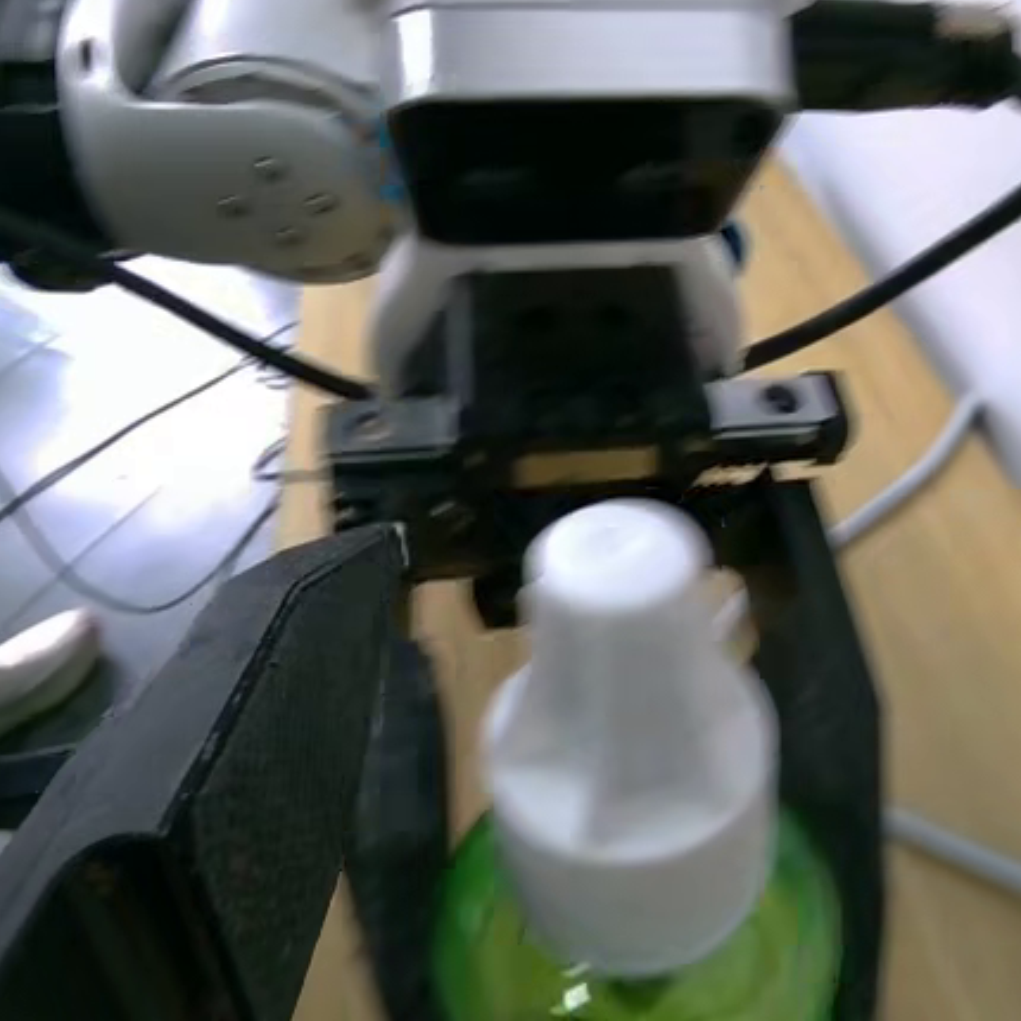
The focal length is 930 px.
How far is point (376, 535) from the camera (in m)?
0.096
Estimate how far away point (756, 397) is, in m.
0.140
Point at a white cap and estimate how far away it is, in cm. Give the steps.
Location: (632, 737)
Opposite edges: (630, 502), (630, 974)
Span in pixels = 974 − 502 = 472 px
Real span ≈ 4.6 cm
Depth = focal length × real span / span in pixels = 930 × 4.6 / 472 = 9.1 cm
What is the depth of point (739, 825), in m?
0.087
